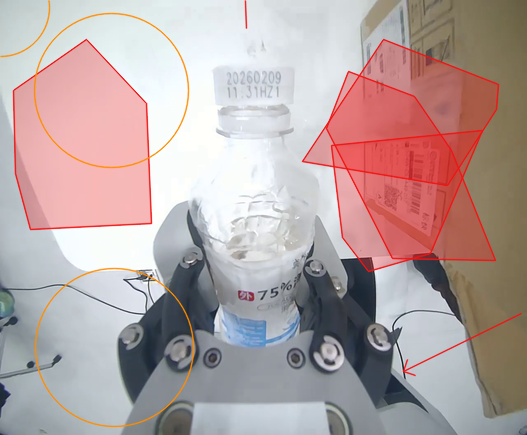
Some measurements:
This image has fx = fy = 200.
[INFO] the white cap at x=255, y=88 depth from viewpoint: 6.9 centimetres.
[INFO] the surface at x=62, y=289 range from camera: 116.2 centimetres.
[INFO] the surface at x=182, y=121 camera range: 27.1 centimetres.
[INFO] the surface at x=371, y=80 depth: 22.3 centimetres.
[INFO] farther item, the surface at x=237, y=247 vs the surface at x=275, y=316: The surface at x=275, y=316.
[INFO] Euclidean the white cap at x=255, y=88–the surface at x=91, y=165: 34.6 centimetres.
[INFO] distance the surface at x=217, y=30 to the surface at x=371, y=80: 19.8 centimetres.
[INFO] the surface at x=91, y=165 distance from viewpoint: 29.7 centimetres.
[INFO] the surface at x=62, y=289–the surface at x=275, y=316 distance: 166.8 centimetres.
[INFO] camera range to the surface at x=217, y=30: 23.1 centimetres.
